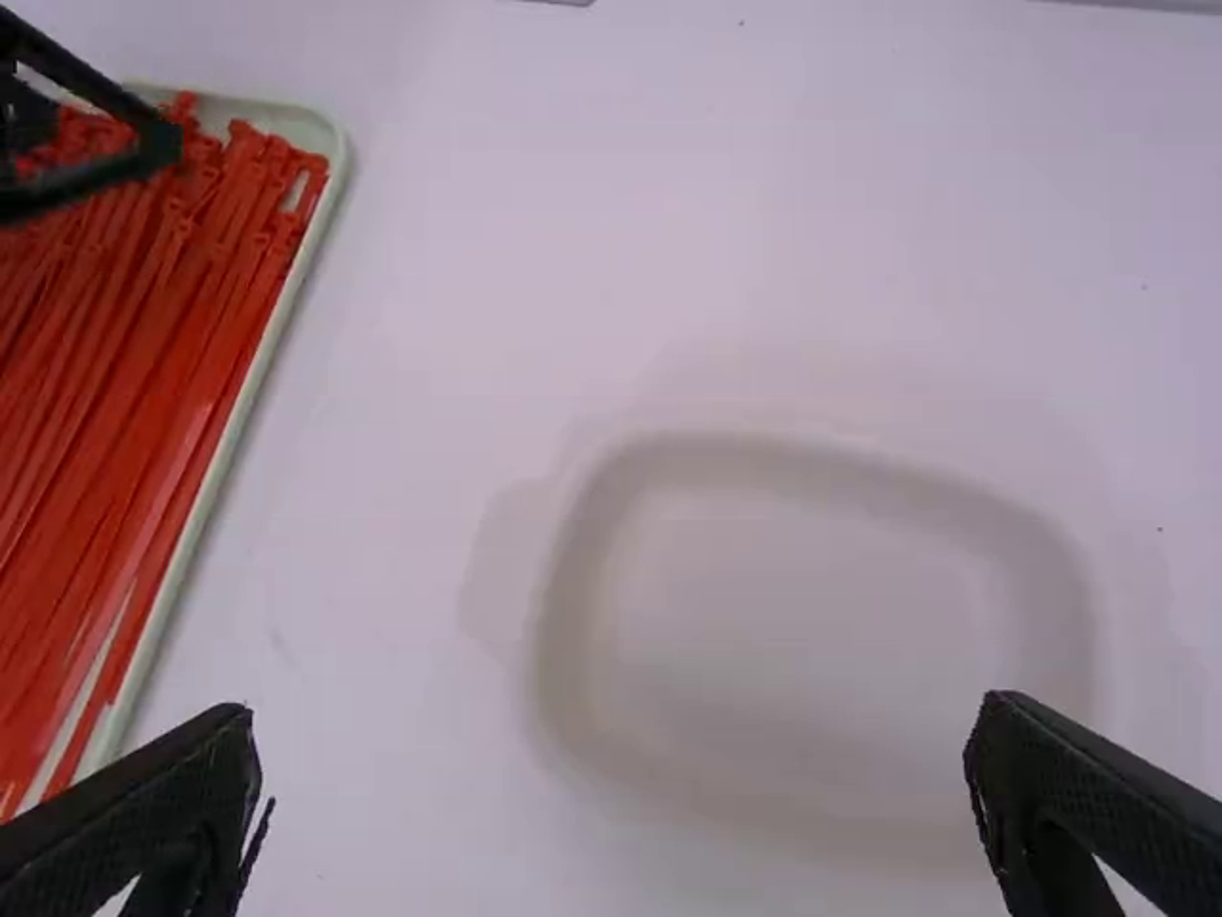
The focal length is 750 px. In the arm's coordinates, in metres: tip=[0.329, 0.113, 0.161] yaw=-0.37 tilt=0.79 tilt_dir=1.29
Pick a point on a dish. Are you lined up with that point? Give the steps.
Dish: at (802, 612)
Going straight down, the gripper lands at: (667, 729)
Error right in the image: about 0.053 m
Error up in the image: about 0.043 m
Image right, in the arm's axes = (cos(yaw), sin(yaw)) = (cos(-0.37), sin(-0.37)) = (0.932, -0.362)
Image up, in the arm's axes = (-sin(yaw), cos(yaw)) = (0.362, 0.932)
Move = error right * image right + error up * image up = 0.053 * (0.932, -0.362) + 0.043 * (0.362, 0.932) = (0.065, 0.021) m
Goal = tip + move = (0.329, 0.113) + (0.065, 0.021) = (0.394, 0.134) m
Length of the move = sqrt(0.065^2 + 0.021^2) = 0.068 m
Lined up (within 0.02 m)? 0.068 >= 0.02, so no
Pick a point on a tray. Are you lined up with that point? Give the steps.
Tray: at (287, 249)
Going straight down, the gripper lands at: (667, 729)
Error right in the image: about -0.171 m
Error up in the image: about 0.212 m
Image right, in the arm's axes = (cos(yaw), sin(yaw)) = (cos(-0.37), sin(-0.37)) = (0.932, -0.362)
Image up, in the arm's axes = (-sin(yaw), cos(yaw)) = (0.362, 0.932)
Move = error right * image right + error up * image up = -0.171 * (0.932, -0.362) + 0.212 * (0.362, 0.932) = (-0.083, 0.259) m
Goal = tip + move = (0.329, 0.113) + (-0.083, 0.259) = (0.246, 0.372) m
Length of the move = sqrt((-0.083)^2 + 0.259^2) = 0.272 m
Lined up (within 0.02 m)? 0.272 >= 0.02, so no
